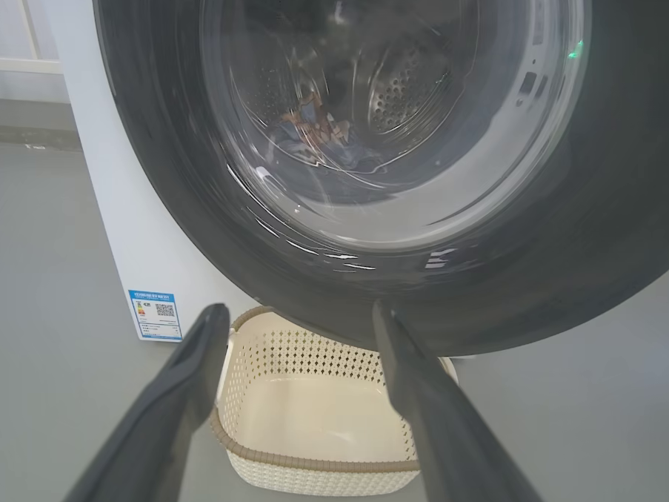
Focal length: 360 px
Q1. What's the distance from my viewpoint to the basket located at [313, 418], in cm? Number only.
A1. 53.1

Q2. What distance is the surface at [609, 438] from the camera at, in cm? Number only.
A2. 57.6

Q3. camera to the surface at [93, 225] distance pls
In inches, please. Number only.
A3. 31.2

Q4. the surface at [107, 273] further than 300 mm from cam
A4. yes

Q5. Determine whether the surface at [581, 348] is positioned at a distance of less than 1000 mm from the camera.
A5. yes

